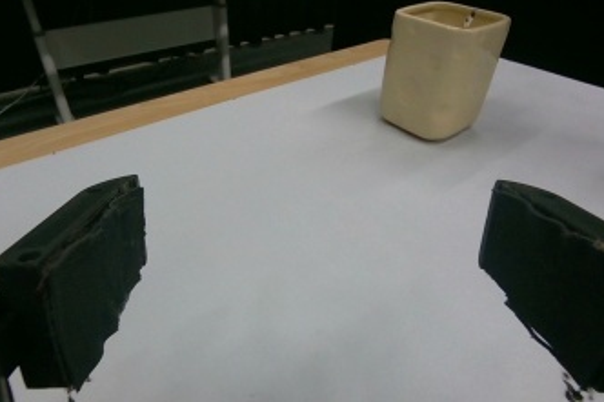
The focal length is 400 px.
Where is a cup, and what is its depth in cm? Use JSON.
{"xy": [442, 70], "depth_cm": 34.4}
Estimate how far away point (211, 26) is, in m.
1.826
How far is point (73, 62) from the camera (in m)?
1.575
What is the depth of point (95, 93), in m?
1.914
